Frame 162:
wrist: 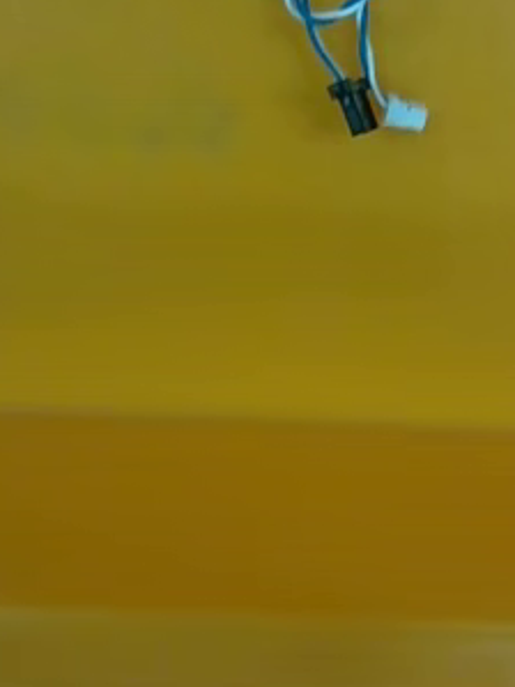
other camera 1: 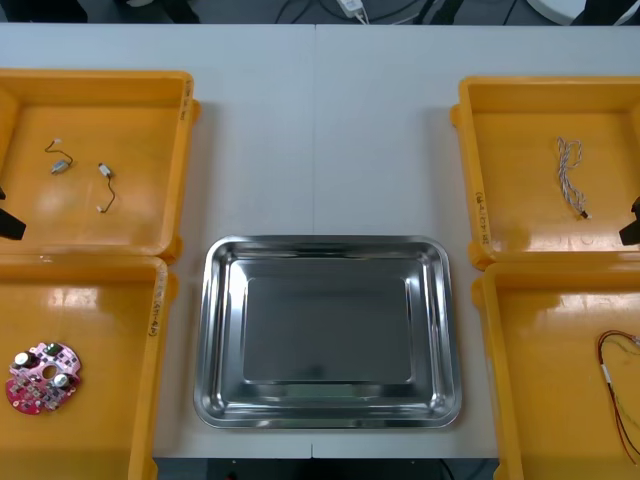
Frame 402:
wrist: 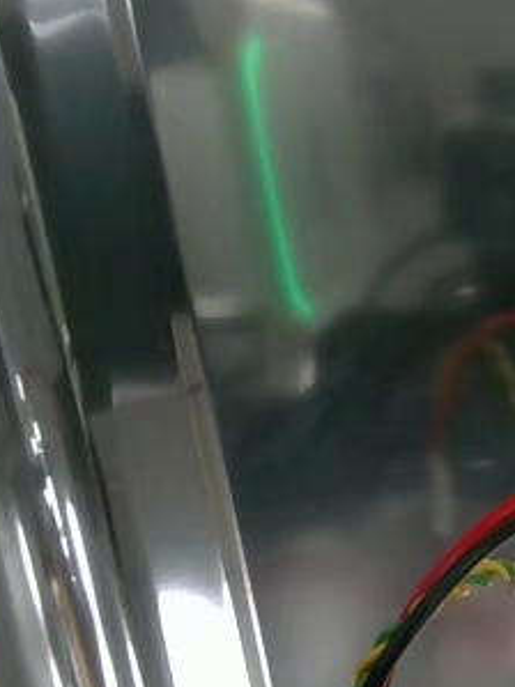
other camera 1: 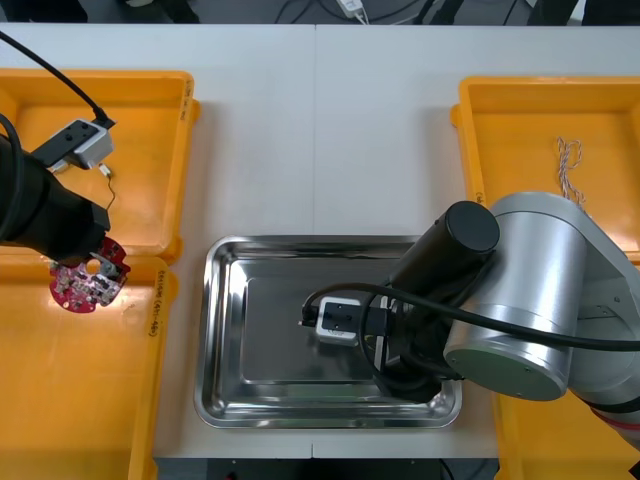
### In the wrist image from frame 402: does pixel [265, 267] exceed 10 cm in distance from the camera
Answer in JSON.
{"estimate": true}

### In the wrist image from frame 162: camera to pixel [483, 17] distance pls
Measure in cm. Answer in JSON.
{"estimate_cm": 17.4}

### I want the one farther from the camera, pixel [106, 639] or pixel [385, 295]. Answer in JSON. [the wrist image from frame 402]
{"estimate": "pixel [106, 639]"}

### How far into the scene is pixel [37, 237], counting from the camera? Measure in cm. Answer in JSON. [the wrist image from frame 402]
{"estimate_cm": 18.0}

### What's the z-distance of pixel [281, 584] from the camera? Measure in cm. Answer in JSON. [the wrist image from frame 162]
{"estimate_cm": 15.3}

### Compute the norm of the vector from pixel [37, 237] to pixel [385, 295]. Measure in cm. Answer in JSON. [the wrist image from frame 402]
{"estimate_cm": 6.8}

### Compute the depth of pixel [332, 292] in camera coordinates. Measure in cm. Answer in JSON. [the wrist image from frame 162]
{"estimate_cm": 19.4}

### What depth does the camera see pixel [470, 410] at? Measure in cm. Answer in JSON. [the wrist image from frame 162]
{"estimate_cm": 20.2}

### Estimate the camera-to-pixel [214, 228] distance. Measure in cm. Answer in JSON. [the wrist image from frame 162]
{"estimate_cm": 19.1}

